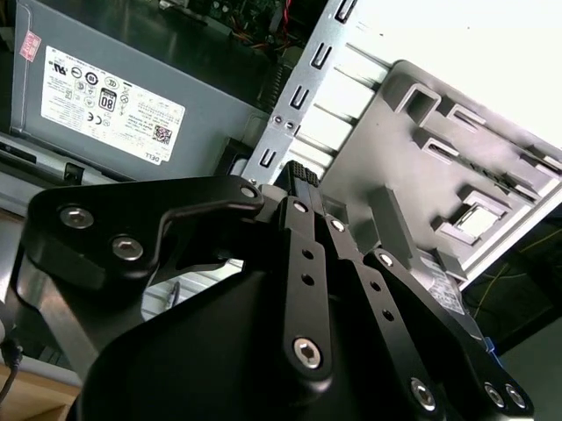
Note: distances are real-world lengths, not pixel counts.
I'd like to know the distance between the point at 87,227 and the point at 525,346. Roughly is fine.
2203mm
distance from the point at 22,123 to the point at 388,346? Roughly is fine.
234mm
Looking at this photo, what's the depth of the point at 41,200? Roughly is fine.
71mm
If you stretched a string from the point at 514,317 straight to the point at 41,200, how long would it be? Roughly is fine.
2062mm
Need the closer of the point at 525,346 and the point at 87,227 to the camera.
the point at 87,227
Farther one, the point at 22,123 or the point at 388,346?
the point at 22,123
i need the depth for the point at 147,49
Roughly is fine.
188mm
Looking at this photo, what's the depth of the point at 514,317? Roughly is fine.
1671mm
